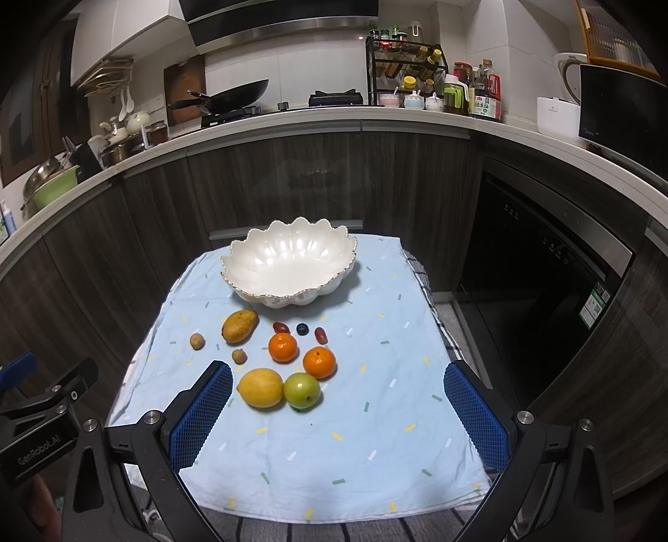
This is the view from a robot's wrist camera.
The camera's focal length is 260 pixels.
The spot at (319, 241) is 0.028 metres above the work surface.
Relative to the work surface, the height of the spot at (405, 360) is 0.000 metres.
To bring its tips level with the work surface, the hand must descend 0.215 metres.
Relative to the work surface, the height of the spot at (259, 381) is 0.045 metres.
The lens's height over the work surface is 0.325 metres.
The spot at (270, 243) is 0.031 metres above the work surface.
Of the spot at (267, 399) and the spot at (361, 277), the spot at (361, 277) is lower.
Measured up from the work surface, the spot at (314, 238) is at 0.031 metres.
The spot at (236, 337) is 0.016 metres above the work surface.
